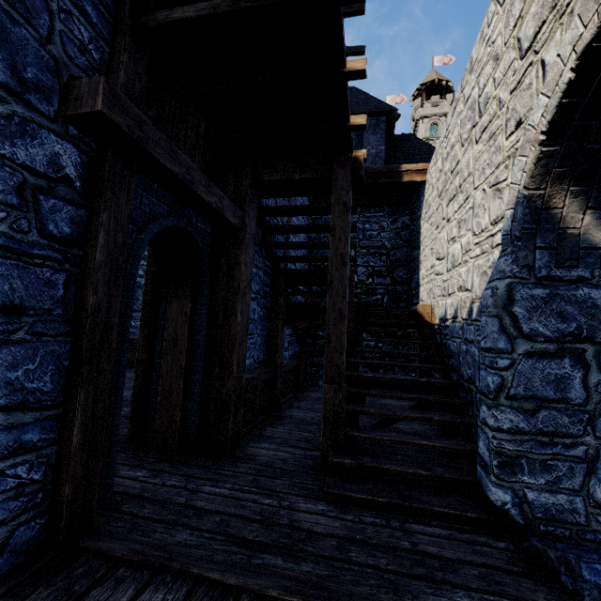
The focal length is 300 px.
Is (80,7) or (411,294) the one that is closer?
(80,7)

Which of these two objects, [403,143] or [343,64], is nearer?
[343,64]

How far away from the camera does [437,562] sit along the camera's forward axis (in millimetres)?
2227

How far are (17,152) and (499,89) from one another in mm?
4594

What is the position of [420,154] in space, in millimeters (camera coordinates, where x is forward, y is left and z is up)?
(14070, -5606, 6837)

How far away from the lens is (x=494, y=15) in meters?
3.69

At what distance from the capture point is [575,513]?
2471 mm

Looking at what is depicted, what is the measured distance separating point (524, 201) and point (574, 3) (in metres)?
1.38

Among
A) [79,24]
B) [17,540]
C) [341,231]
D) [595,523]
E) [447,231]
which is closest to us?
[17,540]

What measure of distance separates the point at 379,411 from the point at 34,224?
3888 mm

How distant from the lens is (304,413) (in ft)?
19.8

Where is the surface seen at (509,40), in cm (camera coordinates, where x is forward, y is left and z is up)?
(325, -226, 281)

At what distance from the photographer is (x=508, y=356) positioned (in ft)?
8.91

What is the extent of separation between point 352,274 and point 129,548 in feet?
16.0

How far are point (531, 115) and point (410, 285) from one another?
6.69 meters

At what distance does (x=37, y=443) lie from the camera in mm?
1944

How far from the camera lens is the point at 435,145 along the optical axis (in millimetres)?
53906

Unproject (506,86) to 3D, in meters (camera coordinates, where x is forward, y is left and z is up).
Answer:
(3.28, -2.25, 2.33)

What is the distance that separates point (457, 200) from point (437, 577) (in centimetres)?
489

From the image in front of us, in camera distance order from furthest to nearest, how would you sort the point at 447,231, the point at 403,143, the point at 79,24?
the point at 403,143, the point at 447,231, the point at 79,24

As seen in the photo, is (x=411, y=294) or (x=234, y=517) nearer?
(x=234, y=517)

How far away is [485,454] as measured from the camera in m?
2.86

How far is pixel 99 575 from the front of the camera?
185 cm
